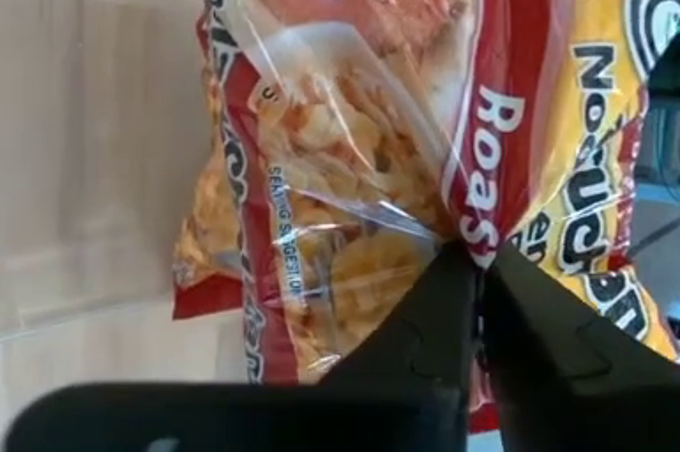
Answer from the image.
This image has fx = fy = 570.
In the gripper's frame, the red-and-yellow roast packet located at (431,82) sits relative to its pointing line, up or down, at 3.6 cm up.
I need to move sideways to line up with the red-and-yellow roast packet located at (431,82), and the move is 0.9 cm left.
